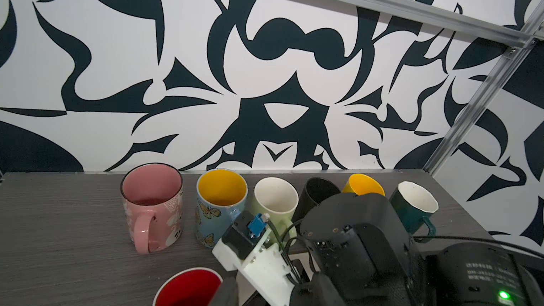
> Approaching the black mug near (320, 189) to sweep it over to the dark green mug near (410, 207): come at it from the left or right, in camera terms? Answer in JSON.
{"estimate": "left"}
> If the pink mug near (152, 184) were shoved sideways into the dark green mug near (410, 207), which side of the pink mug near (152, 184) would take the hit, right or left, as the camera sees it? Answer in JSON.
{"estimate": "right"}
> With a horizontal ruler's zero at the left edge of the photo, which has the smaller reading, the pink mug near (152, 184) or the black mug near (320, 189)? Answer in JSON.
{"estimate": "the pink mug"}
